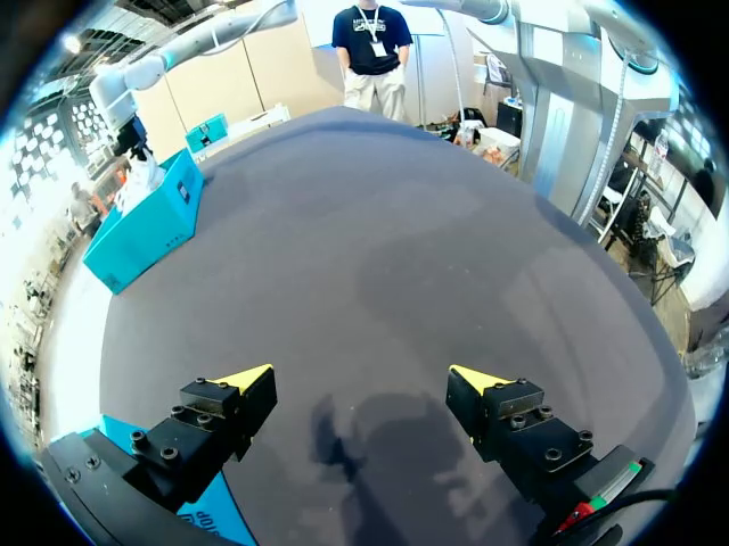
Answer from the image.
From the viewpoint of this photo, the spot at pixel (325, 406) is twenty-one centimetres away.
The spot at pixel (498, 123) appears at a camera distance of one hundred seventy-nine centimetres.
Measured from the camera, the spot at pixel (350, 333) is twenty-five centimetres away.
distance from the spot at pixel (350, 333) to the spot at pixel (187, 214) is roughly forty-five centimetres
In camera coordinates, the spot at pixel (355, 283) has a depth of twenty-nine centimetres.
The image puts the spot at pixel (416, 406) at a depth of twenty centimetres.
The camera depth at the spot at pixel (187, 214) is forty-one centimetres.
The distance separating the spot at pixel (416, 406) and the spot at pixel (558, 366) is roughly seventeen centimetres.
